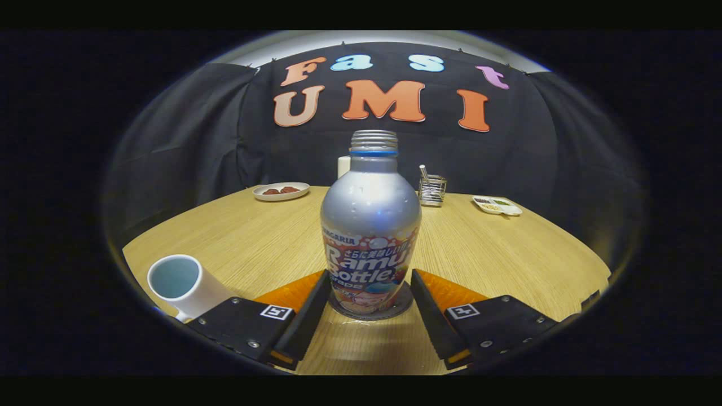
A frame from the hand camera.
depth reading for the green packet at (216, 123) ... Not in view
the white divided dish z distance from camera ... 18 inches
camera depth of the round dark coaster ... 6 inches
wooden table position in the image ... (508, 254)
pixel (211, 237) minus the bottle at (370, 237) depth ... 7 inches
